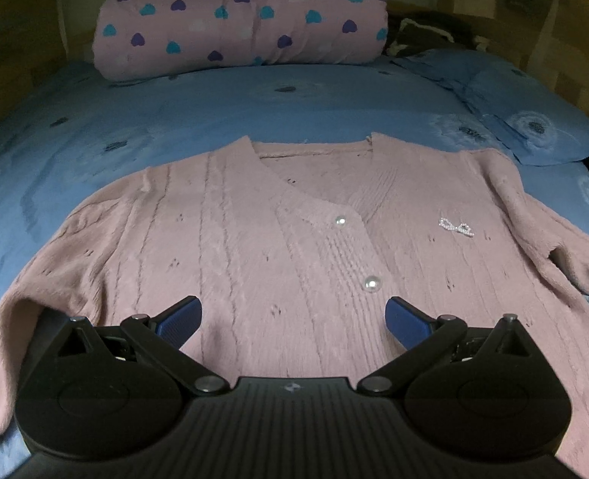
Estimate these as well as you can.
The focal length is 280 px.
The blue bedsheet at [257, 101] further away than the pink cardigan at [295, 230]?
yes
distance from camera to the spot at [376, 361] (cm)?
16.1 centimetres
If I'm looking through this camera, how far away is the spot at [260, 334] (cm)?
17.7 centimetres
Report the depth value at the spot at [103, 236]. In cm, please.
21.9 centimetres
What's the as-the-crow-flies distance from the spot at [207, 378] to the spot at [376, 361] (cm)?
12.9 centimetres
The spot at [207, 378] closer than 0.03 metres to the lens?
no
